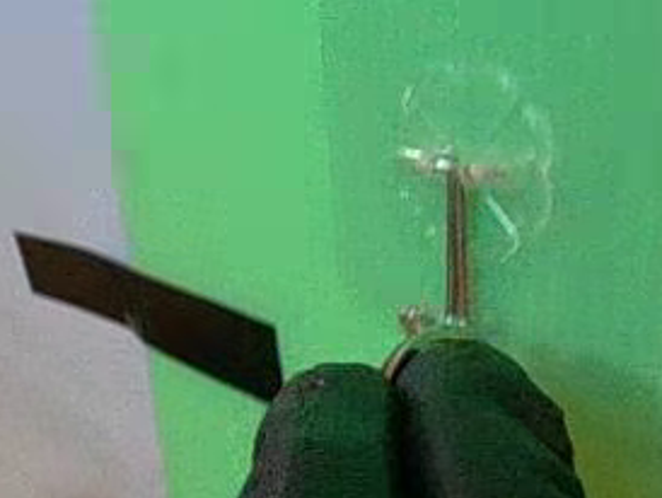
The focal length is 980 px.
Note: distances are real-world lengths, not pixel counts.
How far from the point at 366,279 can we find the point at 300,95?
0.028 meters

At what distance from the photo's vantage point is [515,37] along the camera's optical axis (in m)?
0.110

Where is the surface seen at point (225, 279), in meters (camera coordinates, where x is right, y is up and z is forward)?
(-0.019, -0.006, 0.173)

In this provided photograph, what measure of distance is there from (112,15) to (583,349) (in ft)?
0.369

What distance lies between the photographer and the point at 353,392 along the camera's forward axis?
0.089 m

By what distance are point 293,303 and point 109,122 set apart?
62 mm

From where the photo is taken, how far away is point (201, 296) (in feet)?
0.596

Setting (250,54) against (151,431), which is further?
(151,431)

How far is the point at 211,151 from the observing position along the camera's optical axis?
0.166 m

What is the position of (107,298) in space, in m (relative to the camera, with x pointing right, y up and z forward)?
(-0.049, -0.011, 0.215)

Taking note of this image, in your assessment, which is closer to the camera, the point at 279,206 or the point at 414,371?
the point at 414,371

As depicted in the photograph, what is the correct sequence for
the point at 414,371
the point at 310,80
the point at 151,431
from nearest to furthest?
the point at 414,371 < the point at 310,80 < the point at 151,431

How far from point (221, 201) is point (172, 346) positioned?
0.141 feet

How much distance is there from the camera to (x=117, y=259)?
20.6 centimetres

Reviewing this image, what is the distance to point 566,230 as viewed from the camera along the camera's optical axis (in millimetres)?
110

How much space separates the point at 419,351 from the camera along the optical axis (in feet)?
0.339

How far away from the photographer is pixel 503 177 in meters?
0.115

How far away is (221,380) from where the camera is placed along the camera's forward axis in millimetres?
184

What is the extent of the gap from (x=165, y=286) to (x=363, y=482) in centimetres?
12.5

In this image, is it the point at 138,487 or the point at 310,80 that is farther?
the point at 138,487

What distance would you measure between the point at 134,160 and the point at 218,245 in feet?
0.099

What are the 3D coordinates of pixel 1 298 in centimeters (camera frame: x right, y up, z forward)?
(-9.2, -1.4, 27.1)

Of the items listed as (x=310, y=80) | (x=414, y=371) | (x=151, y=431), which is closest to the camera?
(x=414, y=371)
